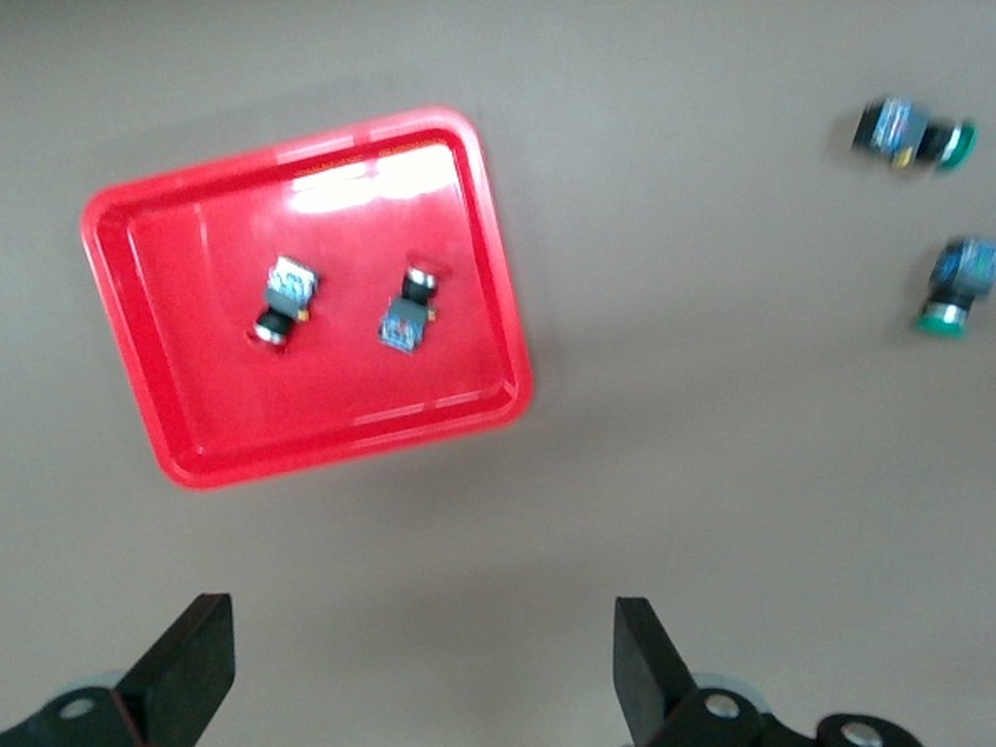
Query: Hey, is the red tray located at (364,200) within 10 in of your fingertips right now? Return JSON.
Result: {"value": false}
